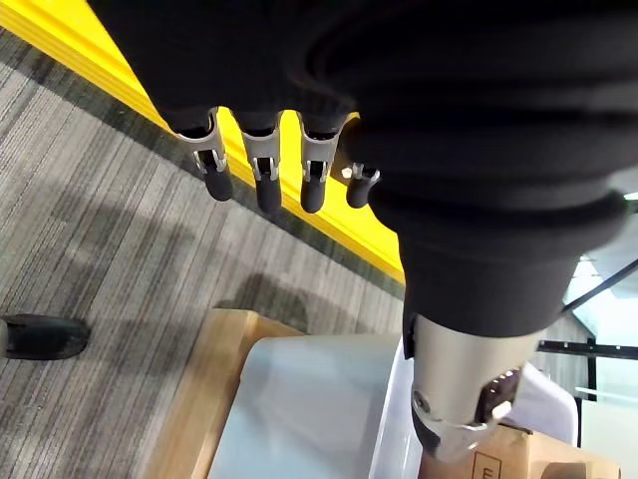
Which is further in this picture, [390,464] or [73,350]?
[73,350]

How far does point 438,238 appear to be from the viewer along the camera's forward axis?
0.06 metres

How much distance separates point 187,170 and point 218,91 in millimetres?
605

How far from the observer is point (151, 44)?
0.07m

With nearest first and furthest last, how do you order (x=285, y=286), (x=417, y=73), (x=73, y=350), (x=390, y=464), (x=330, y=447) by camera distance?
1. (x=417, y=73)
2. (x=390, y=464)
3. (x=330, y=447)
4. (x=73, y=350)
5. (x=285, y=286)

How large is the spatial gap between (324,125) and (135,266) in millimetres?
550

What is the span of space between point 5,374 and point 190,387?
0.868ft

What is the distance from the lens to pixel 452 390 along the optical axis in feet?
0.30

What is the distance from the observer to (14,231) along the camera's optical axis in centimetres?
44.9

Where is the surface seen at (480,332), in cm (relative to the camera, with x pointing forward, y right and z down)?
(7.4, 3.8, 2.1)

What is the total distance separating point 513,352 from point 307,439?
1.035ft

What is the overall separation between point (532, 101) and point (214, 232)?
64.5cm

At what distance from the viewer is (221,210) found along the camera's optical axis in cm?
64.6

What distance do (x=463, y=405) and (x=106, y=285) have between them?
1.934 ft

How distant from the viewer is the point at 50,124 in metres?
0.49

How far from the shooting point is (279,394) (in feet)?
1.33

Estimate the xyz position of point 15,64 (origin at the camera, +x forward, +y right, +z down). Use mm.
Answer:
(466, -496, -295)

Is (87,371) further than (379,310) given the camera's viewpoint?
No

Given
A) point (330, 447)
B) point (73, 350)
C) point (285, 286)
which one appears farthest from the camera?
point (285, 286)

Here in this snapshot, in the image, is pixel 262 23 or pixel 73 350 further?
pixel 73 350

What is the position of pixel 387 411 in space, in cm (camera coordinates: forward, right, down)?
(24.5, 4.9, 13.2)

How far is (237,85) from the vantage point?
76 millimetres

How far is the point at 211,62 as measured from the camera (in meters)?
0.07
